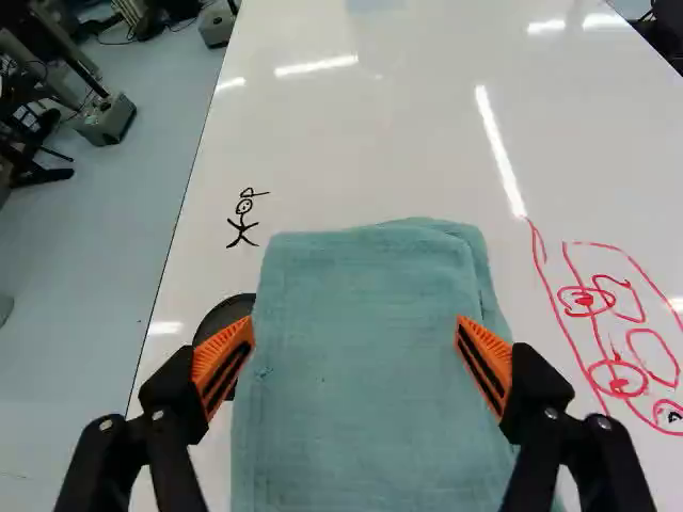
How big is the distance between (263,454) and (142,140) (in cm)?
225.7

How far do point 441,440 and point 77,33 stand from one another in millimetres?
4688

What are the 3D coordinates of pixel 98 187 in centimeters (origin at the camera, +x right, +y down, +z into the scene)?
(-159.3, -49.8, 157.3)

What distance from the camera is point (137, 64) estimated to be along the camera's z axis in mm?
2206

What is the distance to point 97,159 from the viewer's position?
169.9 cm

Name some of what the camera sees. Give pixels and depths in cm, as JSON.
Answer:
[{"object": "folded green towel", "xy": [362, 353], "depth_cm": 18.3}, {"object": "white table", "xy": [362, 139], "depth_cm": 29.2}]

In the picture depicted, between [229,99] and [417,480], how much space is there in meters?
0.480

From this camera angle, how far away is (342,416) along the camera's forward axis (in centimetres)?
16.8

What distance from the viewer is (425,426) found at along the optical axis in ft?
0.530

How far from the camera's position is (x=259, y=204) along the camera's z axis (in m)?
0.271

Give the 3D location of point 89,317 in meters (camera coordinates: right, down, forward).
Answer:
(-1.245, 0.244, 1.183)

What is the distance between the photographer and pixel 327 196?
0.862ft

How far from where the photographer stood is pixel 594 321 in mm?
174

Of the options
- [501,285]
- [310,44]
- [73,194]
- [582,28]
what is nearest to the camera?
[501,285]

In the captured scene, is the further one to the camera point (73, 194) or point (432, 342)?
point (73, 194)

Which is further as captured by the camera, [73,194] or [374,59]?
[73,194]

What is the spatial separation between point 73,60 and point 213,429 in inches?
97.37

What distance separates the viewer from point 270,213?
0.263 meters
